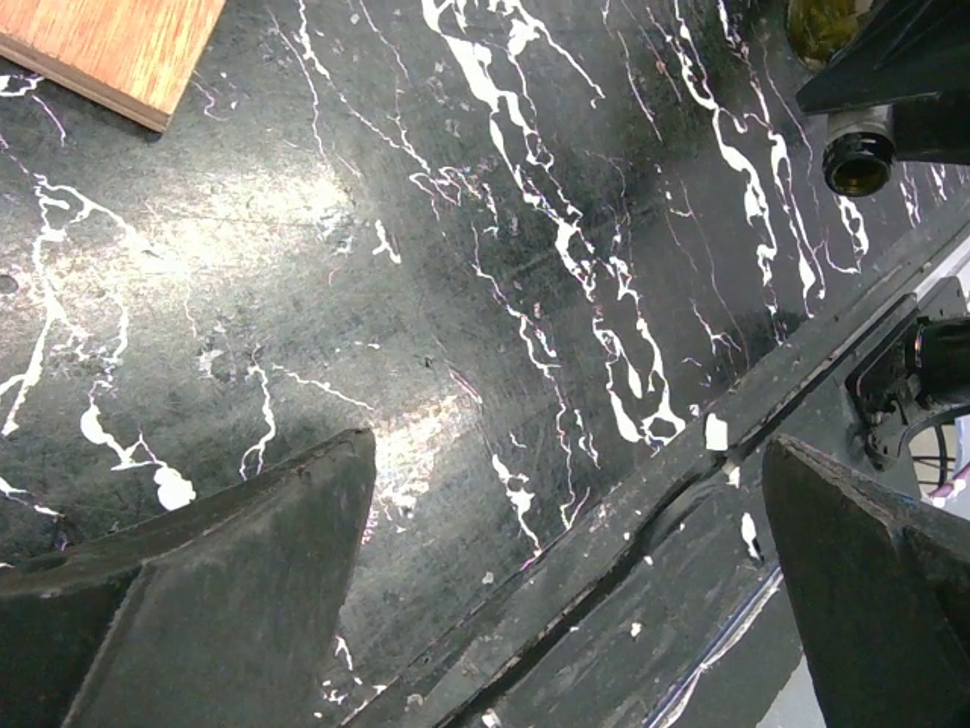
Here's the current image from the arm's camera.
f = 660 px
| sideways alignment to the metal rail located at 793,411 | 13 cm right |
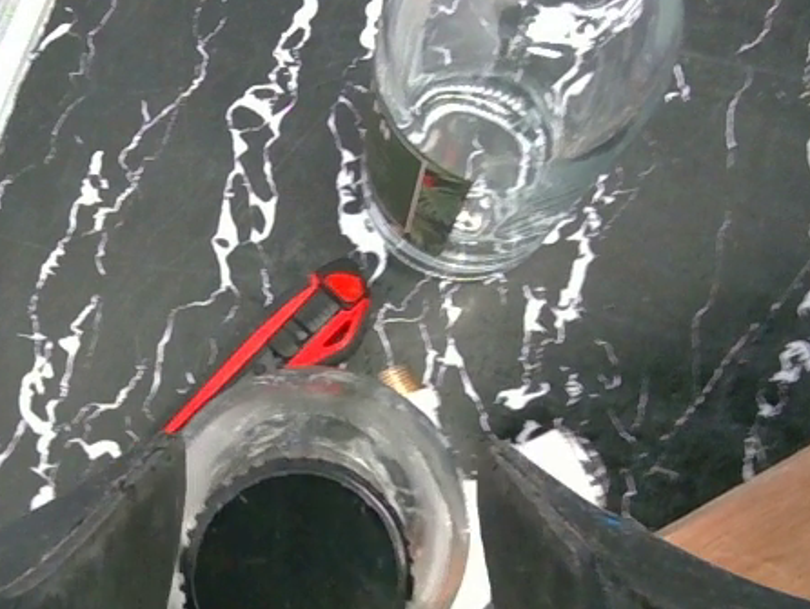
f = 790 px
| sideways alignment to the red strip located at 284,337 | 2 cm left |
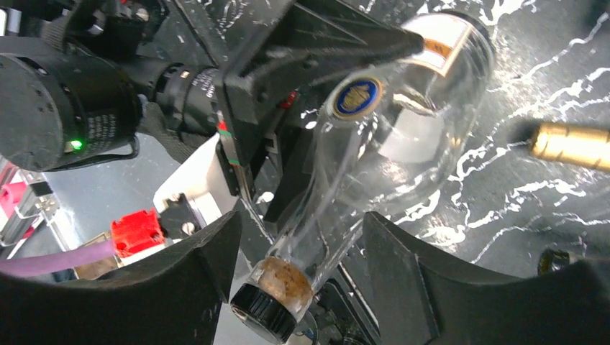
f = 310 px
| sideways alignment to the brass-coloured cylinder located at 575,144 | 19 cm right |
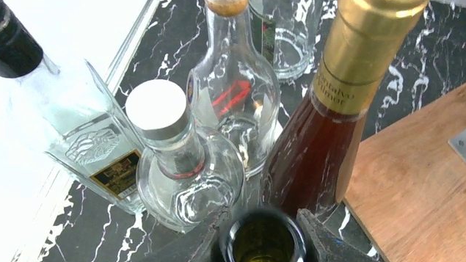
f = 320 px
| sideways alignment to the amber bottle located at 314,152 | 3 cm right |
